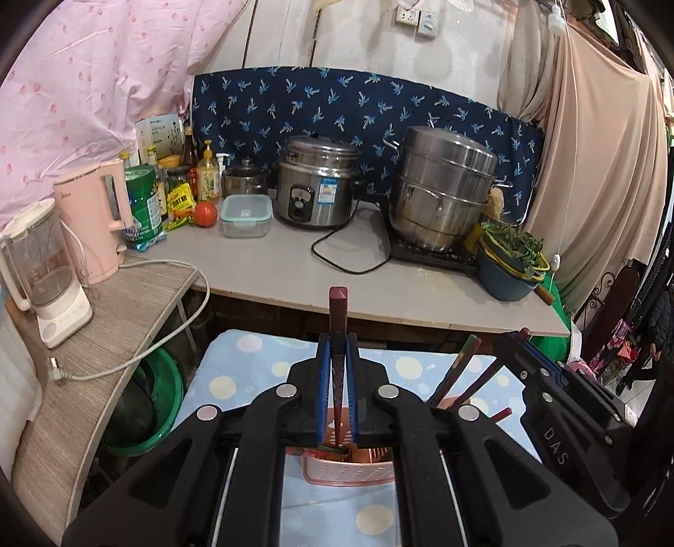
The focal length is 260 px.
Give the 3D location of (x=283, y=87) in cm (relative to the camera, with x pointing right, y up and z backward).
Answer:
(-19.8, 67.4, -74.9)

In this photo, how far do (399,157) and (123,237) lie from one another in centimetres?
80.0

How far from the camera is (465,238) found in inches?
27.58

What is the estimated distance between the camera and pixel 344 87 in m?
0.742

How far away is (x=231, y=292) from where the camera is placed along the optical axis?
0.504 m

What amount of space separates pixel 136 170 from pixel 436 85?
3.594 feet

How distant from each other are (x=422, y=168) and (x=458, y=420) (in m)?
0.632

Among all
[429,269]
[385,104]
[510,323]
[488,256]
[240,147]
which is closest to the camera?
[510,323]

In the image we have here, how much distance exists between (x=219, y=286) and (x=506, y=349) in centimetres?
51.6

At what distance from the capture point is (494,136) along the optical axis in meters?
0.784

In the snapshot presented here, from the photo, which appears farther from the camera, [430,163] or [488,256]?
[488,256]

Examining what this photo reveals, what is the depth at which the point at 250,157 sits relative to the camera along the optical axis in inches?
37.37

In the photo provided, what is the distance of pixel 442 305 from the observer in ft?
1.900

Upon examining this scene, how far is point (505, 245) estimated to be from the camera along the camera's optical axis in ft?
1.888

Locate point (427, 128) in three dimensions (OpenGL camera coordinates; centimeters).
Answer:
(22.9, 37.0, -56.3)

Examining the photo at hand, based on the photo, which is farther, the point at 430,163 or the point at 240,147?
the point at 240,147

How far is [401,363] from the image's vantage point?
462 mm

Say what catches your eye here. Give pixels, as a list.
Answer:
- chopstick (338, 312)
